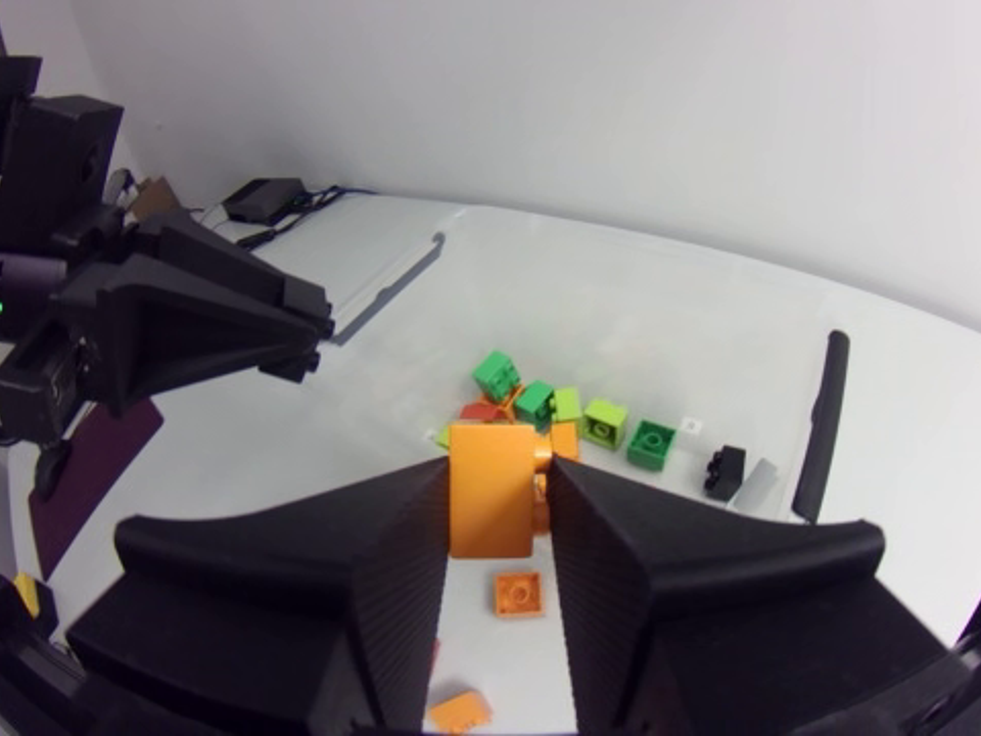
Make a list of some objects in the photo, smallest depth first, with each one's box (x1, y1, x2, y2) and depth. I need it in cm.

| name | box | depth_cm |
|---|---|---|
| yellow object | [450, 423, 538, 558] | 9.5 |
| black plastic strip | [791, 331, 850, 523] | 16.1 |
| yellow object | [427, 691, 493, 734] | 22.3 |
| black block | [703, 446, 746, 501] | 30.3 |
| green block | [627, 421, 674, 470] | 34.3 |
| yellow object | [548, 421, 580, 462] | 35.2 |
| green block | [580, 399, 627, 450] | 36.3 |
| green block | [552, 386, 582, 423] | 37.1 |
| green block | [515, 380, 554, 425] | 37.7 |
| green block | [472, 350, 519, 403] | 38.7 |

